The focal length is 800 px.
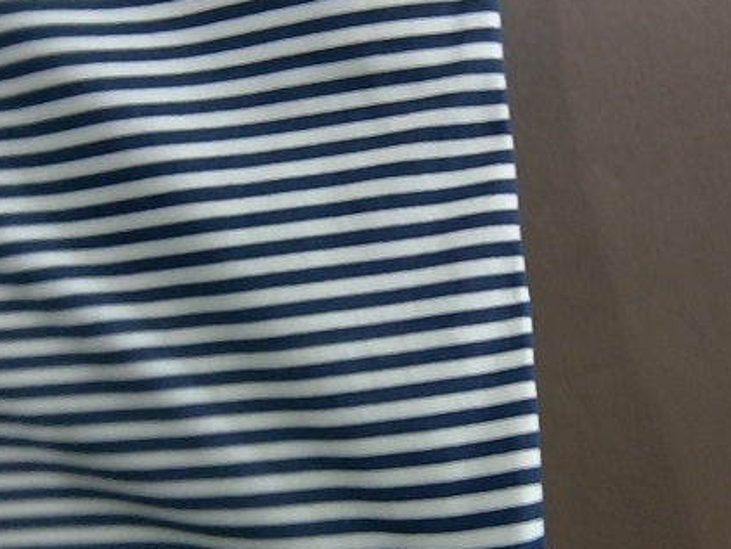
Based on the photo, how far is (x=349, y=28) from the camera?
0.187 m

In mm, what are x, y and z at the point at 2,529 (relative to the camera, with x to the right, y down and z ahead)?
(-84, 59, 193)

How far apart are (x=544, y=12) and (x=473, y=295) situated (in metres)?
0.063

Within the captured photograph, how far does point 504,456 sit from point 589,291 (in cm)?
4.0

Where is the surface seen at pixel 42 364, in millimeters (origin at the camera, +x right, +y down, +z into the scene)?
(-74, 21, 192)

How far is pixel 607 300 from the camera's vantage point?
0.171m

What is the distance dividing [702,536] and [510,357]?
5.8 centimetres

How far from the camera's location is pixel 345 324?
0.180 m

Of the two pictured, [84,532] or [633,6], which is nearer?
[633,6]

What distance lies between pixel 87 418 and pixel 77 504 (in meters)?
0.021

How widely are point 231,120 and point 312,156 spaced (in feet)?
0.071

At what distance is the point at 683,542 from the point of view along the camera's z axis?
0.170m

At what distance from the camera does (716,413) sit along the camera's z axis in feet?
0.553

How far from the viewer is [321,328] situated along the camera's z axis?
0.181 m

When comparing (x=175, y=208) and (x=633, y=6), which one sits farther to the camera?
(x=175, y=208)

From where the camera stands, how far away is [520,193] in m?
0.174

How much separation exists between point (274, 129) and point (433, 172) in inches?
1.56

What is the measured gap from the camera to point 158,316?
18.9 centimetres

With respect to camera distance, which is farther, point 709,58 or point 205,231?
point 205,231

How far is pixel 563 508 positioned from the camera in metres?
0.174

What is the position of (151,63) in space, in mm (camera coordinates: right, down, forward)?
(-50, -50, 196)
